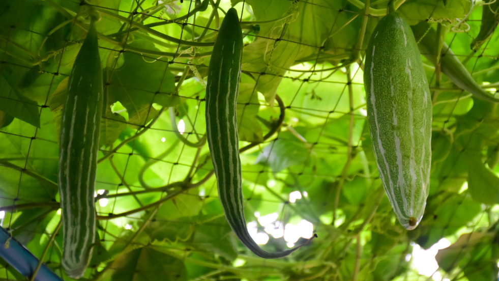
Between the curved snake gourd at x=81, y=155 and the spot at pixel x=460, y=199, the one lying at greater depth is the spot at pixel x=460, y=199.
The depth of the green leaf at x=141, y=87 is 103.3 cm.
The distance between the lens and the spot at pixel x=317, y=128 is 130.4 cm.
Of the spot at pixel x=145, y=66 and the spot at pixel x=74, y=160, the one nearer the lens is the spot at pixel x=74, y=160.
